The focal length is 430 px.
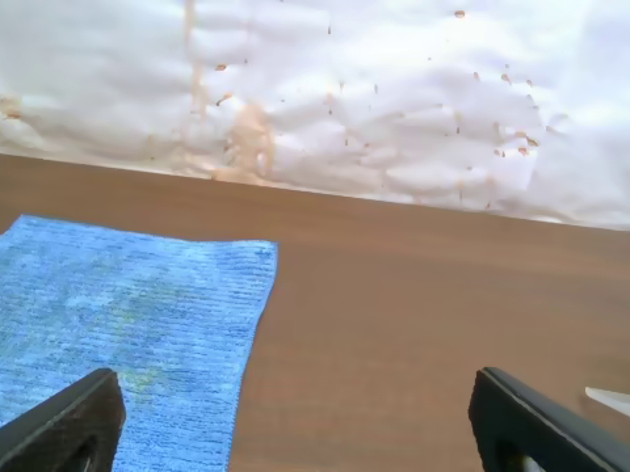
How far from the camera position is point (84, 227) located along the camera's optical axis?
1.495ft

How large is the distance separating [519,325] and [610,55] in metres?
0.37

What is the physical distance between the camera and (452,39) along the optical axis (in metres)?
0.53

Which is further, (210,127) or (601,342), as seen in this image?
(210,127)

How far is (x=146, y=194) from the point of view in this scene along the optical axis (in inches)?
21.69

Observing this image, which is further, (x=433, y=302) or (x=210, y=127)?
(x=210, y=127)

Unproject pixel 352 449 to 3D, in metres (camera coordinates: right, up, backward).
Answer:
(0.024, -0.137, -0.274)

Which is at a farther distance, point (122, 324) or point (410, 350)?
point (410, 350)

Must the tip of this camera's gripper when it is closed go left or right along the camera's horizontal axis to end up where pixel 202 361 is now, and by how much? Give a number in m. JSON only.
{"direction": "left", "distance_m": 0.079}

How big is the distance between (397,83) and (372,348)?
1.176 feet

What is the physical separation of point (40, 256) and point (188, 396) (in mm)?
234

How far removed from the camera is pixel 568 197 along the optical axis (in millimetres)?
618

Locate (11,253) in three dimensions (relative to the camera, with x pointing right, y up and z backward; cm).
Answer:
(-30.1, -1.8, -39.9)

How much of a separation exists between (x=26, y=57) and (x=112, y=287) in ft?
1.37

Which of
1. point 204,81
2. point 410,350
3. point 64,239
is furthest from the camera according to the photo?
point 204,81

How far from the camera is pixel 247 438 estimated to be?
0.885ft

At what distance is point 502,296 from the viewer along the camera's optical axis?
1.464 ft

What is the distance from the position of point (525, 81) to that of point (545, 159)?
0.361ft

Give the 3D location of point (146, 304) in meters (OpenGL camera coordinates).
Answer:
(-0.146, -0.060, -0.359)

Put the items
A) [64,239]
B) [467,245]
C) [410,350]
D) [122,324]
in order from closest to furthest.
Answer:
1. [122,324]
2. [410,350]
3. [64,239]
4. [467,245]

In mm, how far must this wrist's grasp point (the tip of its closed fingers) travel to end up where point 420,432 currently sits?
232

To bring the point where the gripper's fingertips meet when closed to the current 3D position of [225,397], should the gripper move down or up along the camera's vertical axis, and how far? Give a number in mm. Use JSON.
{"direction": "down", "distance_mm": 76}

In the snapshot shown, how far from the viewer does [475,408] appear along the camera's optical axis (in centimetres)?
9.1

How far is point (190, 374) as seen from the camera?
303 millimetres

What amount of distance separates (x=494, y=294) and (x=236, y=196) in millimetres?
339

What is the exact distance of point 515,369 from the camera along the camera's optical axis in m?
0.36

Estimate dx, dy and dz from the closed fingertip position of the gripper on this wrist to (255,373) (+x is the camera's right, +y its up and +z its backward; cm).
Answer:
(-3.9, -6.7, -22.1)
